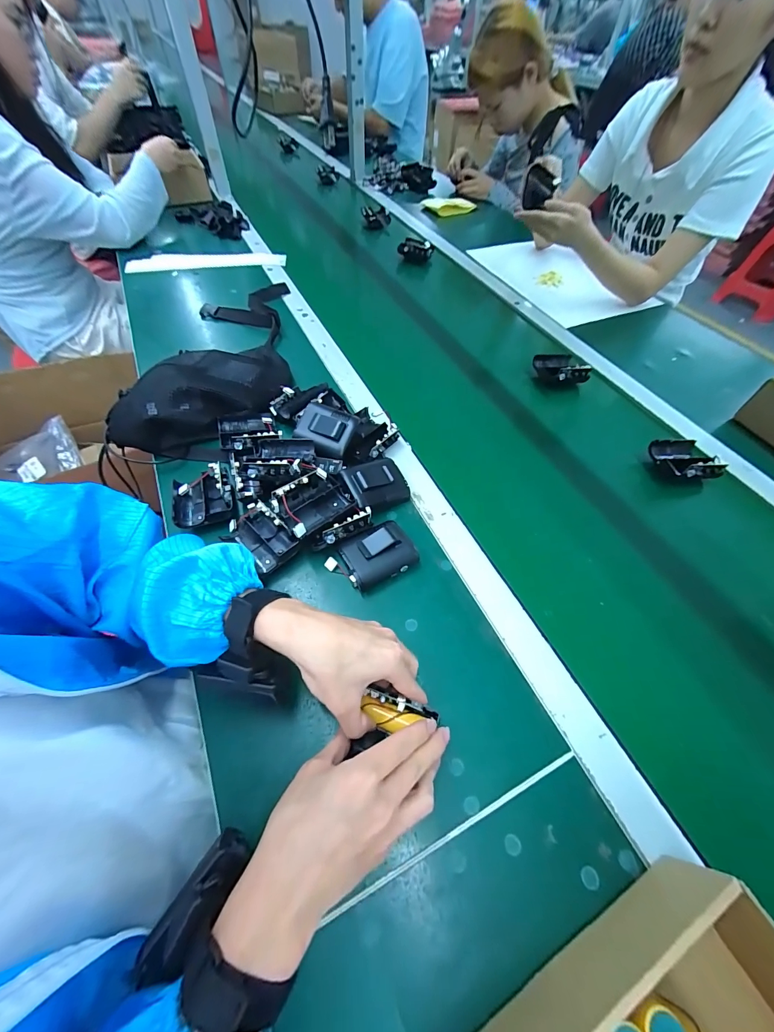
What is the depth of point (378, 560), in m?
0.40
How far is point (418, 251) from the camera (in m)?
0.87
